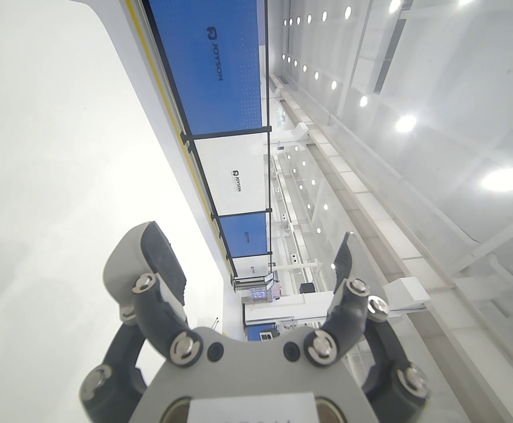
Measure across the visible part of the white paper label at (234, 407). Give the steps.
True size ≈ 3.4 cm
Endpoints: (189, 407), (315, 407)
Apparent size = 315 − 189 = 126 px
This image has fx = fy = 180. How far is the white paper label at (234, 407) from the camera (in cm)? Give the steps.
Depth = focal length × true size ÷ apparent size = 180 × 3.4 ÷ 126 = 4.9 cm
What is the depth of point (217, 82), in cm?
183.7
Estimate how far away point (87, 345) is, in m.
0.21
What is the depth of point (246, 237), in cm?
326.4
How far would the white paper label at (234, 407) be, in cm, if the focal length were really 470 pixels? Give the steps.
Depth = focal length × true size ÷ apparent size = 470 × 3.4 ÷ 126 = 12.7 cm
